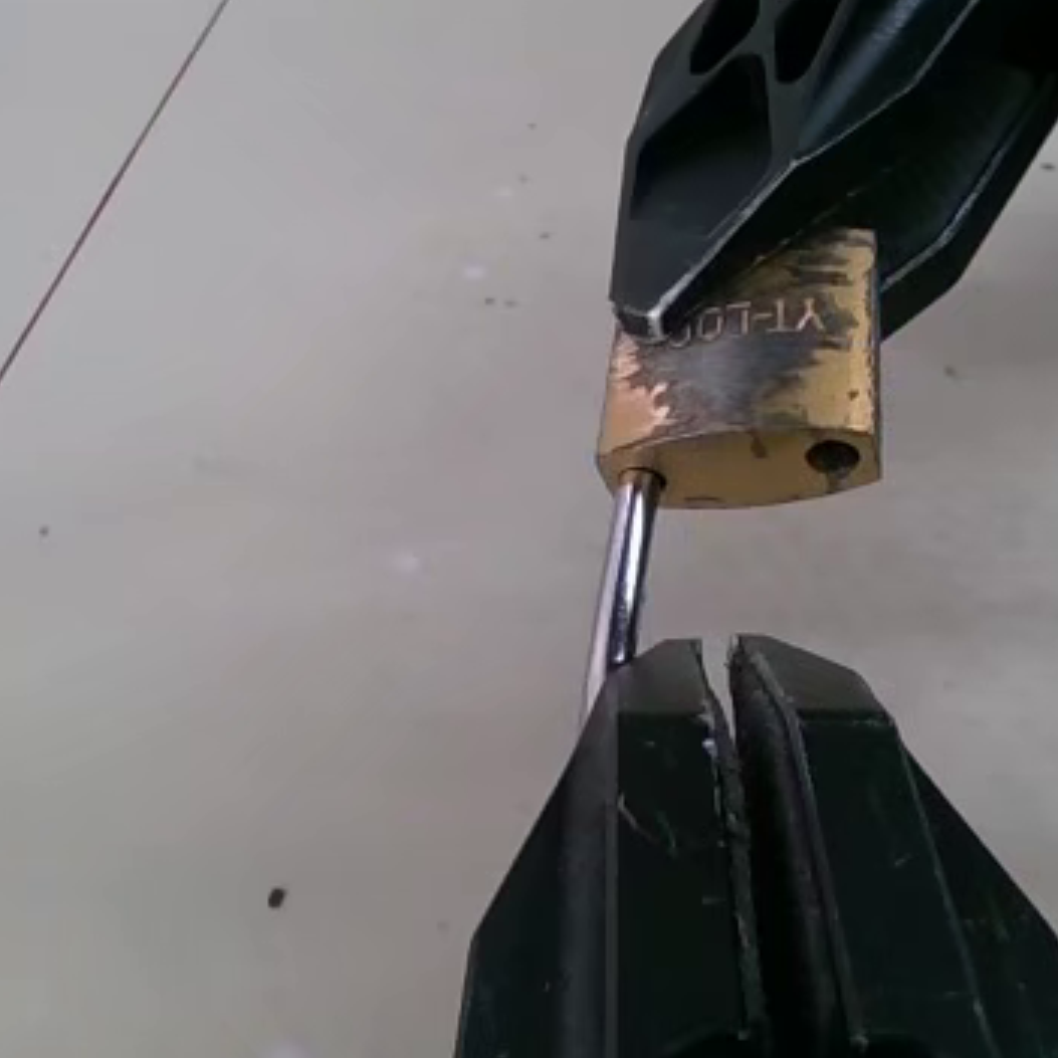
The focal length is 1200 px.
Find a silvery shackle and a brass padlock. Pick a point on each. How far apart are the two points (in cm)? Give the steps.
Silvery shackle: pixel (613, 583), depth ≈ 10.8 cm
Brass padlock: pixel (749, 402), depth ≈ 9.8 cm
Gap across the image ≈ 1.9 cm
Depth gap = 10.8 − 9.8 = 1.0 cm
Total distance = √(gap across the image² + depth gap²) = √(1.9² + 1.0²) = 2.1 cm
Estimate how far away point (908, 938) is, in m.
0.062
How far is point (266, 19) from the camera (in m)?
0.365
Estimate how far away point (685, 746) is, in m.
0.077
